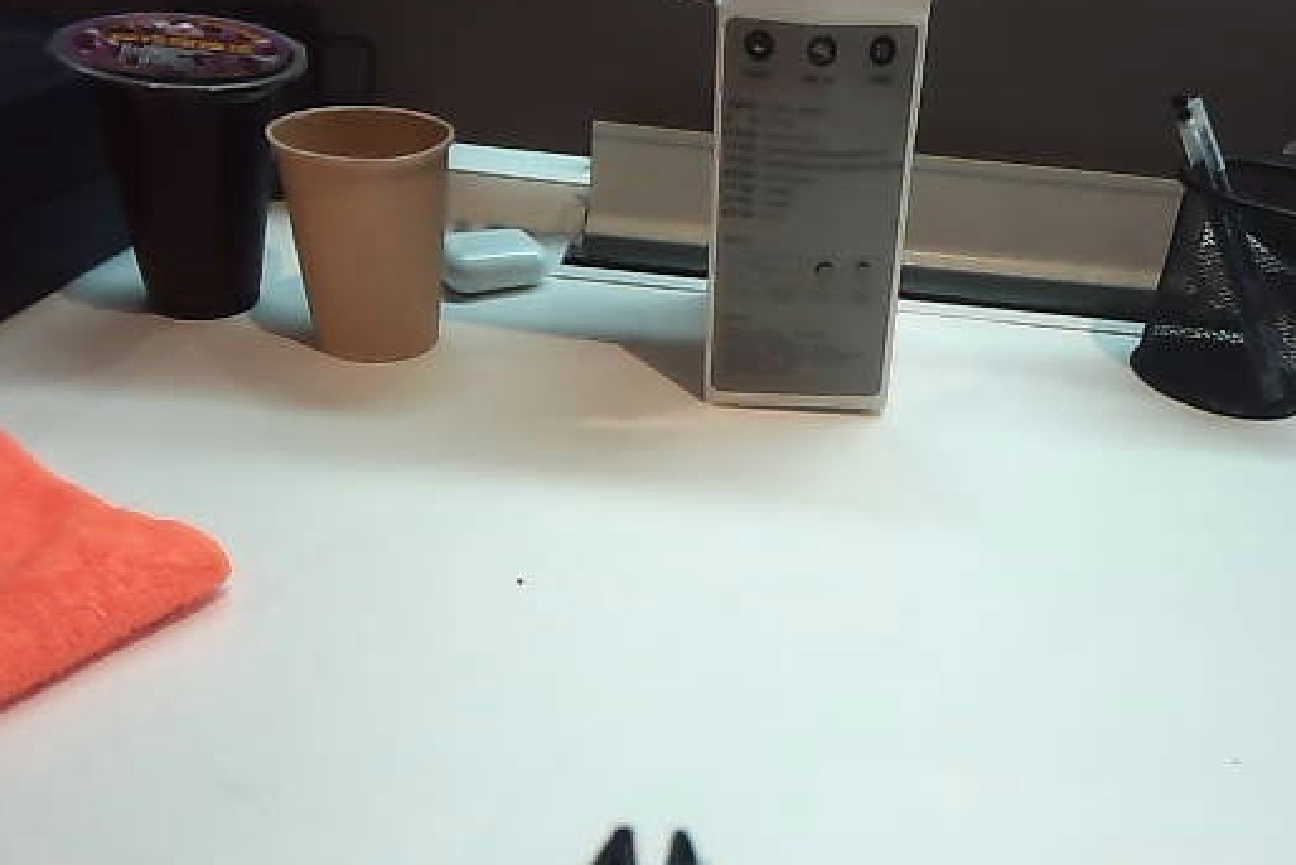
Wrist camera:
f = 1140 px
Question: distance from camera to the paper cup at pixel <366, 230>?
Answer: approx. 0.466 metres

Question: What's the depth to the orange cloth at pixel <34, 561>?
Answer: approx. 0.340 metres

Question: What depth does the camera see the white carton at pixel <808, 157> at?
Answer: approx. 0.442 metres

